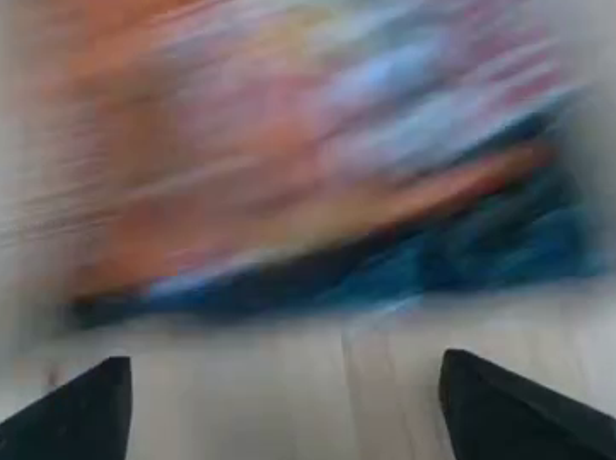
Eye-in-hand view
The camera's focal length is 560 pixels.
Operator: What is the Euclidean distance from the gripper fingertips to the packet at pixel [318, 147]?
Robot: 52mm.
